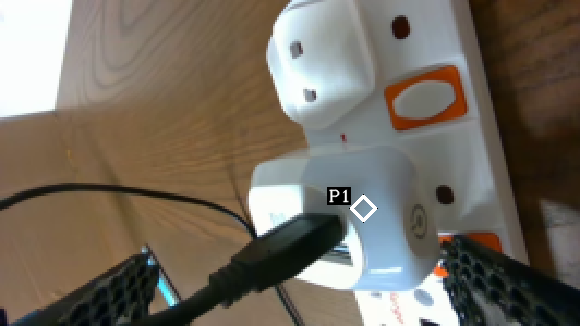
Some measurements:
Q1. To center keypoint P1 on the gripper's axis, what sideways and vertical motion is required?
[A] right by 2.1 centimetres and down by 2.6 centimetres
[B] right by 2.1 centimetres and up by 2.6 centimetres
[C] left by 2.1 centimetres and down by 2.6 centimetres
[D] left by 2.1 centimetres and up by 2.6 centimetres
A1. [B] right by 2.1 centimetres and up by 2.6 centimetres

